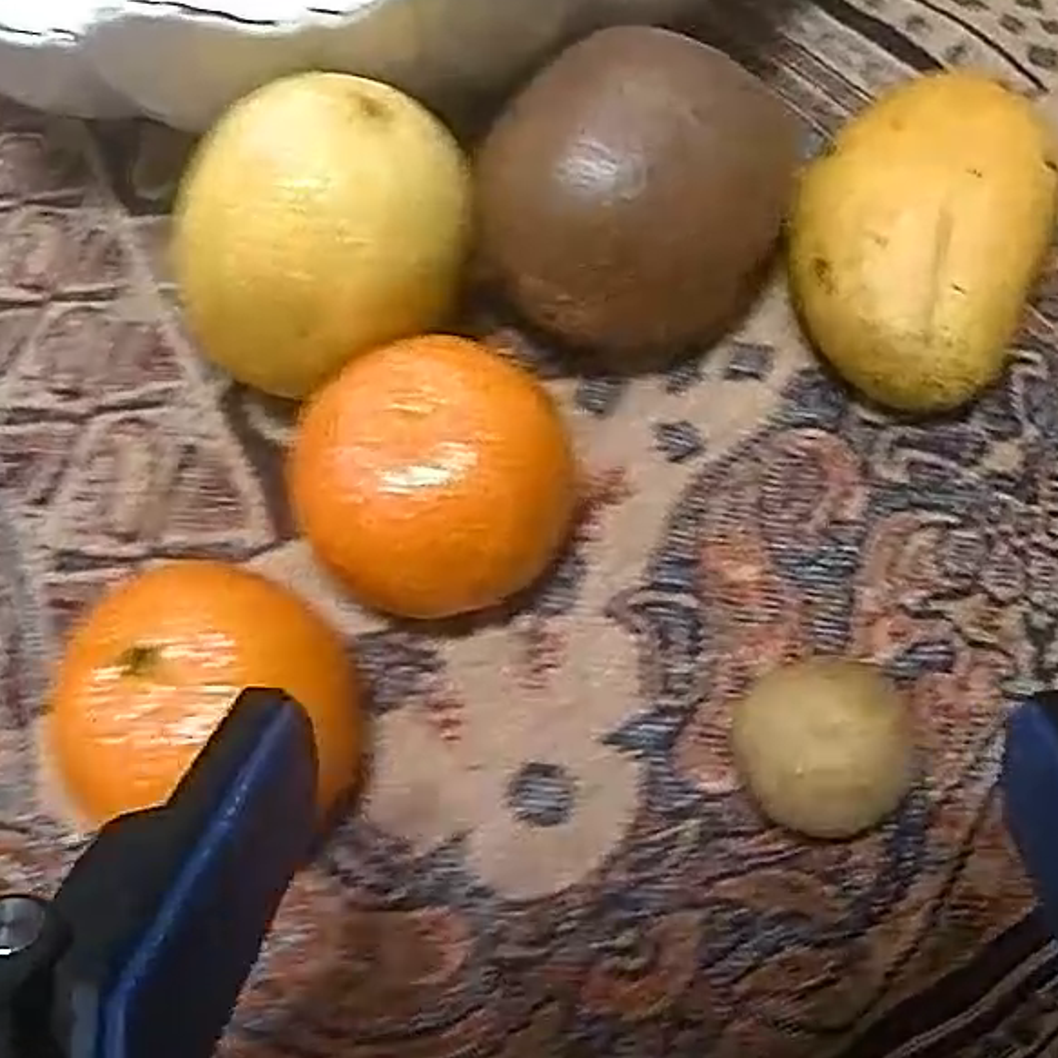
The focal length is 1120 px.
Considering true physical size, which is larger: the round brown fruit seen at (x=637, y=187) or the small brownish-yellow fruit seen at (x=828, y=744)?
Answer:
The round brown fruit
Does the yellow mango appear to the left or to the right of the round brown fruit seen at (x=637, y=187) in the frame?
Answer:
Right
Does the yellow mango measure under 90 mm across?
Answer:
Yes
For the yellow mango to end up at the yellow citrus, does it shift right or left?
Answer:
Left
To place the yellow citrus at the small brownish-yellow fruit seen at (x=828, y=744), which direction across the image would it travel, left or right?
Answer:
Right
